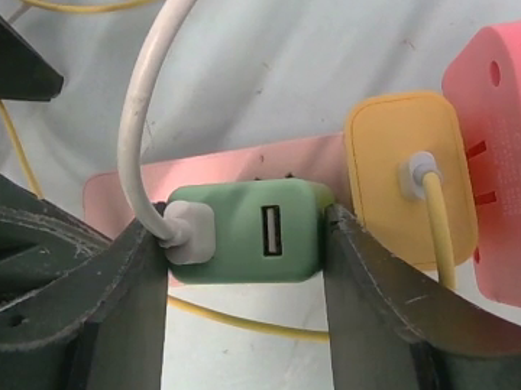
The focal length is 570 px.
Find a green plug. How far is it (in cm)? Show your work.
Location: (248, 231)
Endpoints: (250, 181), (252, 283)
Size in the image = √((252 − 250)² + (283 − 181)²) = 102 px
True size ≈ 2.4 cm
Depth = focal length × true size ÷ size in the image = 570 × 2.4 ÷ 102 = 13.4 cm
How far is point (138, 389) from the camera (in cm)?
9.9
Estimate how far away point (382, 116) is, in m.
0.142
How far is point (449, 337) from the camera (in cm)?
6.5
